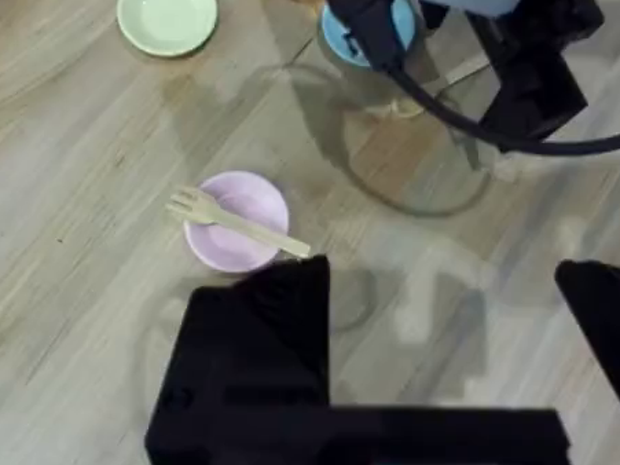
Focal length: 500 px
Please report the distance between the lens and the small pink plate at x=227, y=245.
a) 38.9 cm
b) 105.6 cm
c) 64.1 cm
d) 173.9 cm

a

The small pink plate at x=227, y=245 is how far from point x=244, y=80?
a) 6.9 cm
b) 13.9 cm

b

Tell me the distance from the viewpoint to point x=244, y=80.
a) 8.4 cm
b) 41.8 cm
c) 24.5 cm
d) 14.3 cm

b

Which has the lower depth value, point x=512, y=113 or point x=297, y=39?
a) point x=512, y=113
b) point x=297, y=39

a

